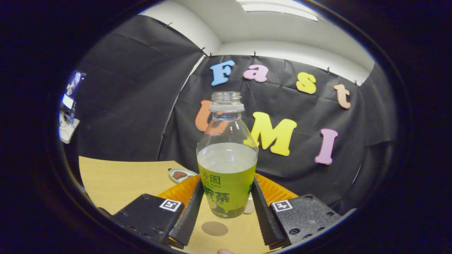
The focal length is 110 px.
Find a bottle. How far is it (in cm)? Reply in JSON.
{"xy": [226, 148], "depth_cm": 9.8}
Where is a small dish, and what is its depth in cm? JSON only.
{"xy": [189, 172], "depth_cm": 69.8}
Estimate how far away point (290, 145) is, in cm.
66.0
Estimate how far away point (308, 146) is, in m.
0.61
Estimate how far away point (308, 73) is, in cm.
70.5
